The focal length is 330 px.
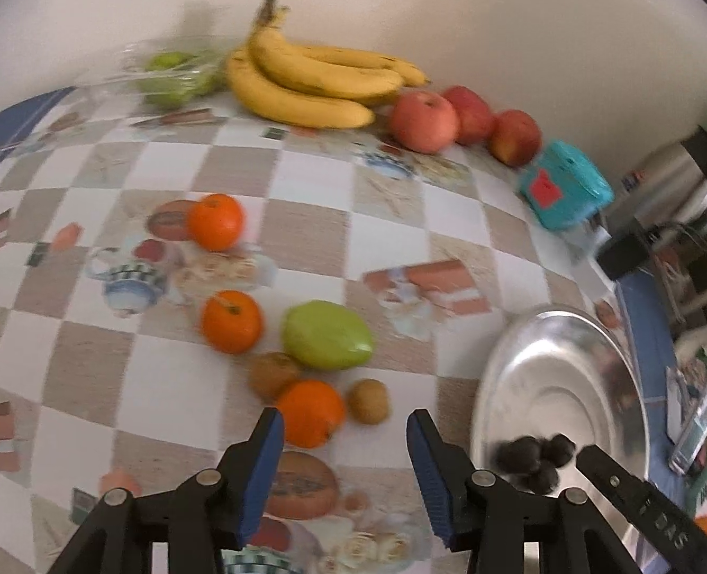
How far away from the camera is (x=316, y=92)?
0.28m

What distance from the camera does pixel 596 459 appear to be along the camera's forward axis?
13.4cm

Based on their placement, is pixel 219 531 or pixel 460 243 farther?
pixel 460 243

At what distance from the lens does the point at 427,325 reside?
22.6cm

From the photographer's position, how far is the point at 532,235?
318 mm

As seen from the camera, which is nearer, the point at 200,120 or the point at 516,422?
the point at 516,422

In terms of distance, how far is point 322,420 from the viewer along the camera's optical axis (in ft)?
0.49

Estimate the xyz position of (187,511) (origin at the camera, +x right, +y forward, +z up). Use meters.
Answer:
(-0.037, 0.053, -0.049)

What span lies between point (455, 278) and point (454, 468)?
0.19 m

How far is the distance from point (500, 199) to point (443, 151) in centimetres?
8.6

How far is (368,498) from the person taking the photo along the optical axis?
0.16 m

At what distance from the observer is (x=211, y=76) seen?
28.3 cm

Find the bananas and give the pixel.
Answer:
(305, 77)

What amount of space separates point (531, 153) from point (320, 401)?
0.40m

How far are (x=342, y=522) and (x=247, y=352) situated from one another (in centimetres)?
11.6

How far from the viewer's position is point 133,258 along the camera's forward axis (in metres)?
0.20

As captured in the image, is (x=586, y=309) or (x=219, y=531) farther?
(x=586, y=309)

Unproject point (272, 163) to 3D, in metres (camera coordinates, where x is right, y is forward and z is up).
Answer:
(-0.069, 0.266, 0.110)
